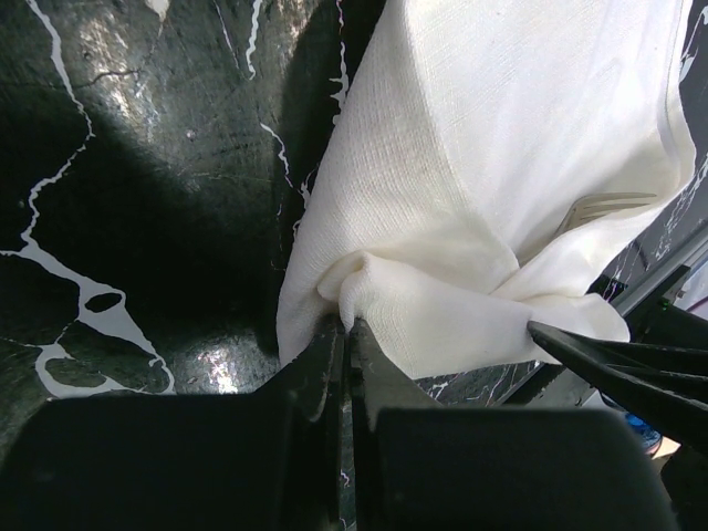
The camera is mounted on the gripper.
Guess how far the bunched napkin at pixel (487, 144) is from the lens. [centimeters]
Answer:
16.0 cm
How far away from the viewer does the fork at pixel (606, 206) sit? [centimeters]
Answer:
22.9 cm
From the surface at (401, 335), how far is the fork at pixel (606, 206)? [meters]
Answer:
0.149 m
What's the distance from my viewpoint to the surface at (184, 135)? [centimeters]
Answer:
9.5 cm
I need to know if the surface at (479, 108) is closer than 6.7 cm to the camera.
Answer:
Nope
